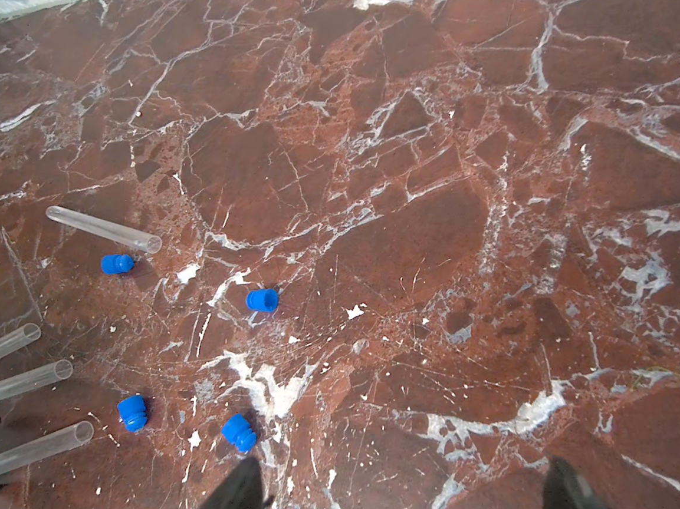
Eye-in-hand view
[INFO] gripper approach offset of the tube located at (92, 224) (metres): 0.285
[INFO] the blue stopper located at (237, 433) lateral side relative to the gripper: left
[INFO] the tube located at (92, 224) sideways correction (metres; use signs: + is right): -0.297
[INFO] viewer distance to the blue stopper located at (237, 433) (metres): 0.266
